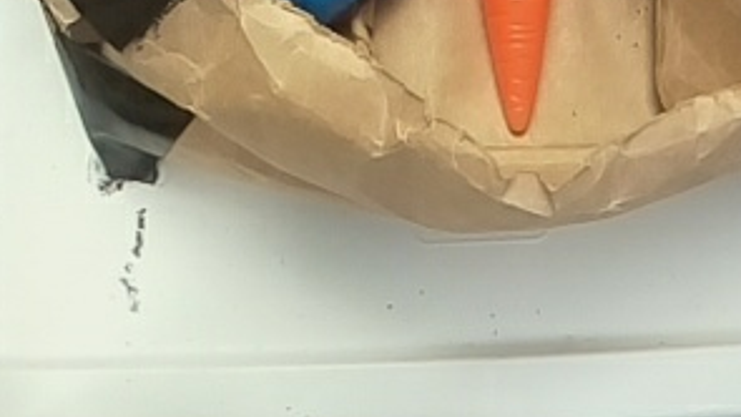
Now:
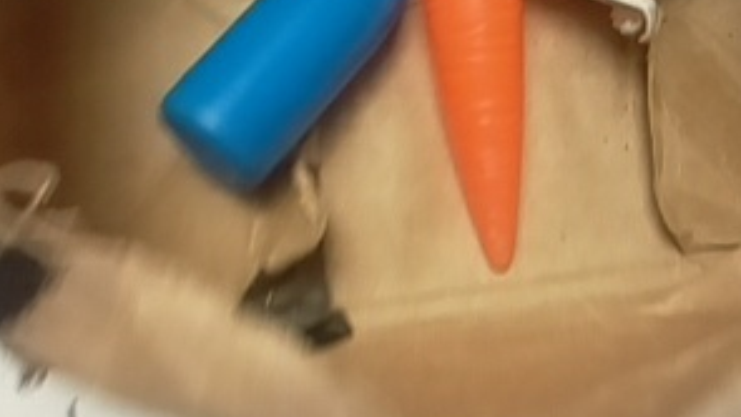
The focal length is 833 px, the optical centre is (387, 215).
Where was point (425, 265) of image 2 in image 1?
[454, 122]
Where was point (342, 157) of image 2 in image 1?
[393, 26]
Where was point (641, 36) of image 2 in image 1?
out of view
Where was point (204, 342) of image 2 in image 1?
[287, 48]
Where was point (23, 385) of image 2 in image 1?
[103, 191]
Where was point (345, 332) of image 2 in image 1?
hidden
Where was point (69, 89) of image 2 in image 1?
out of view
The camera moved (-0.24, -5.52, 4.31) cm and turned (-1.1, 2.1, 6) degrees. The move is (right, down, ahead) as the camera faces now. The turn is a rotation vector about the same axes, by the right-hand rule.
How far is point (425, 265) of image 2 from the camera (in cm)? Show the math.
Match in image 1: (454, 122)
Lens distortion: small
Without the rotation = (454, 122) rotated by (1.1, -2.1, -6) degrees = (413, 101)
Parallax in y = 101 − 265 = -164 px
Pixels from centre = 101 − 215 = -114 px
Depth = (focal length × move down − pixels from centre × move ahead) ÷ parallax = (833 × (-5.52) − (-114) × 4.31) ÷ (-164) = (-4598.16 − (-491.34)) ÷ (-164) = -4106.82 ÷ (-164) = 25.0 cm
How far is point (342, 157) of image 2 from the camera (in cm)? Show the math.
Match in image 1: (393, 26)
Lens distortion: small
Without the rotation = (393, 26) rotated by (1.1, -2.1, -6) degrees = (342, 11)
Parallax in y = 11 − 157 = -146 px
Pixels from centre = 11 − 215 = -204 px
Depth = (focal length × move down − pixels from centre × move ahead) ÷ parallax = (833 × (-5.52) − (-204) × 4.31) ÷ (-146) = (-4598.16 − (-879.24)) ÷ (-146) = -3718.92 ÷ (-146) = 25.5 cm
